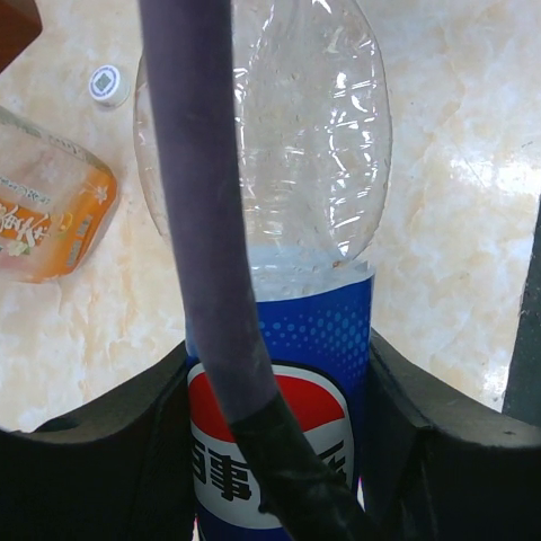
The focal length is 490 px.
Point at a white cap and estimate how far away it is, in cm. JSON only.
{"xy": [109, 87], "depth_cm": 36.2}
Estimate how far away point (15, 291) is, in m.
0.379
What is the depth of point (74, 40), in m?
0.397
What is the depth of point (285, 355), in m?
0.096
